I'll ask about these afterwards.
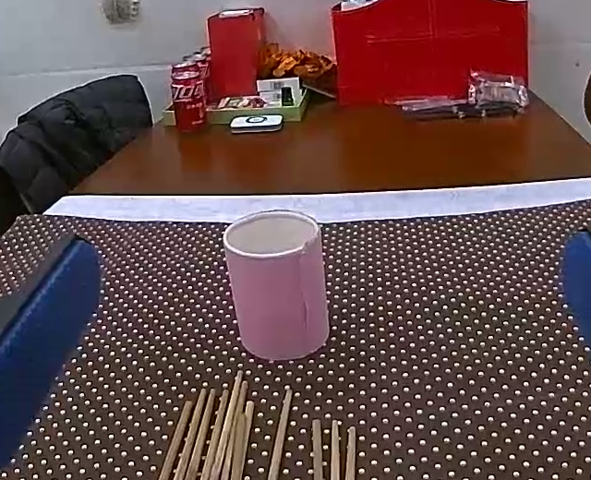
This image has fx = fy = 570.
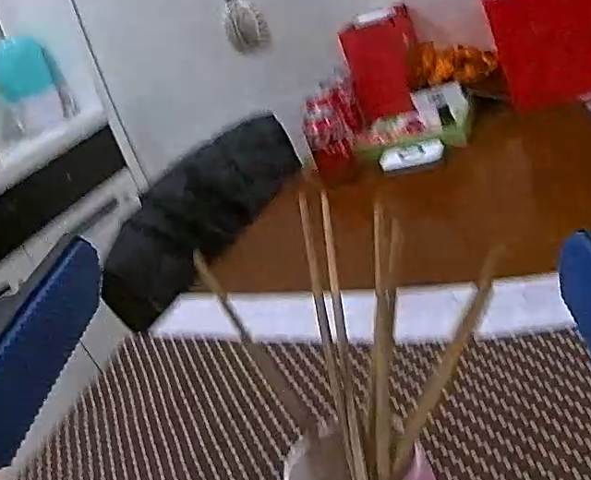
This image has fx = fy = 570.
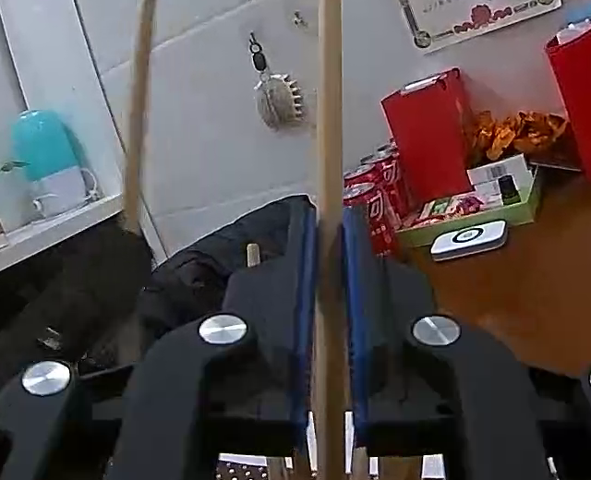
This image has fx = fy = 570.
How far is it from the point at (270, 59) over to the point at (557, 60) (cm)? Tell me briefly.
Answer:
Looks like 60.4 centimeters.
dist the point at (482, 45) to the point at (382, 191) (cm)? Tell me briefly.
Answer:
The distance is about 35.9 centimeters.
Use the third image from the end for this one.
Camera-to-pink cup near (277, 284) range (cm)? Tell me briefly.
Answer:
45.7 centimeters.
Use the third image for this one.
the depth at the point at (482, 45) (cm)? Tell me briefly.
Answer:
Roughly 90.0 centimeters from the viewpoint.
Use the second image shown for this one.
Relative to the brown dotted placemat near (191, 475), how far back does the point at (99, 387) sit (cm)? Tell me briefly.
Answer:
About 14.9 centimeters further away.
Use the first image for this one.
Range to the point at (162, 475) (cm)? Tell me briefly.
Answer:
Close to 38.1 centimeters.
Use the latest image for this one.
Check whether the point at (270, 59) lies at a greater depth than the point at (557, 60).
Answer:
Yes
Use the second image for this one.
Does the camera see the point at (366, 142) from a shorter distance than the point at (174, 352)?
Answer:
No
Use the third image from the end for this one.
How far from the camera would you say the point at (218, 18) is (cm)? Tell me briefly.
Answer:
About 116.7 centimeters from the camera.
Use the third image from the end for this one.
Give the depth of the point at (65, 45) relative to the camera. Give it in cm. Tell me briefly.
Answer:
Depth: 139.5 centimeters.
